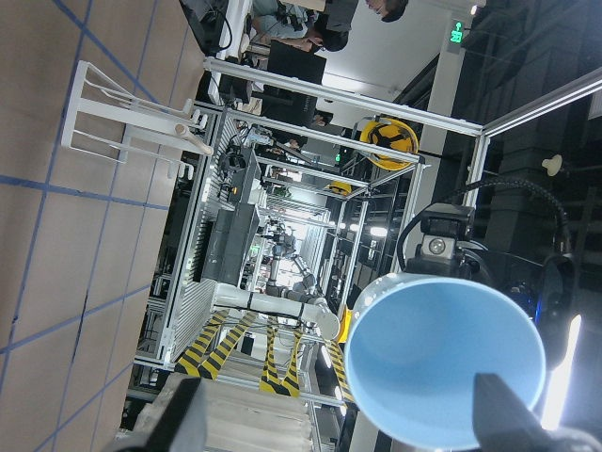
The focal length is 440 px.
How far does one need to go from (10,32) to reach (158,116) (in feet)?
0.69

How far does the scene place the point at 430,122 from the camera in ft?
4.46

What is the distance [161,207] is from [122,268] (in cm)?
26.4

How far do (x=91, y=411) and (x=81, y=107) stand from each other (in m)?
0.78

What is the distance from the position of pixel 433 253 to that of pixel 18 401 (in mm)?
719

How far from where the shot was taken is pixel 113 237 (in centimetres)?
94.3

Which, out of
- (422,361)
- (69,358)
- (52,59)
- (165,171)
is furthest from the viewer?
(165,171)

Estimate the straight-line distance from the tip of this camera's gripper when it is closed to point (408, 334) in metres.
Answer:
0.16

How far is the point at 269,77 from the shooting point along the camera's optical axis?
1.31 metres

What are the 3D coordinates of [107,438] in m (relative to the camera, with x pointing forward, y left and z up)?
(1.259, 0.567, -0.609)

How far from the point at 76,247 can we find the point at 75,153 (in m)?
0.18

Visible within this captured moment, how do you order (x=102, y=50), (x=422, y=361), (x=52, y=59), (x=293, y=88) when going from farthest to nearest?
(x=293, y=88) > (x=102, y=50) > (x=52, y=59) > (x=422, y=361)

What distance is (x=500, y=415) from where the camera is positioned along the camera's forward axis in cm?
12.6

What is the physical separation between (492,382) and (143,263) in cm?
118.3

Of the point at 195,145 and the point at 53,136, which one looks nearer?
the point at 53,136

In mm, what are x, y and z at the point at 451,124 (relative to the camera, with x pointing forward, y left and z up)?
(1358, -459, 320)

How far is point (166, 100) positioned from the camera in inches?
42.79

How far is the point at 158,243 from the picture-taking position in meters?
1.32

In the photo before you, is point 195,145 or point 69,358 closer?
point 195,145

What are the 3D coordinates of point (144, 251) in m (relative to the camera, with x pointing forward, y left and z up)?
(1.196, 0.436, -0.066)

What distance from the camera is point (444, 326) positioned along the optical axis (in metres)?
0.31

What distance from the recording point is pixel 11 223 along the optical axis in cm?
57.2

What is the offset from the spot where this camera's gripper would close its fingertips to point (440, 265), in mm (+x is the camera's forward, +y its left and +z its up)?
(146, -84, 31)

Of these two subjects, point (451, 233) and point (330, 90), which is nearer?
point (451, 233)

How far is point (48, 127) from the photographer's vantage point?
60.4cm

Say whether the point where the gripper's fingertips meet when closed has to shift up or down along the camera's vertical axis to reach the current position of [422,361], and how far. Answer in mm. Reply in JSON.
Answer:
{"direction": "down", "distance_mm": 37}

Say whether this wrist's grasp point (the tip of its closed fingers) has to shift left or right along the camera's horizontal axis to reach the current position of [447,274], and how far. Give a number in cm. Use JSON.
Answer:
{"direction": "right", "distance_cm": 8.7}
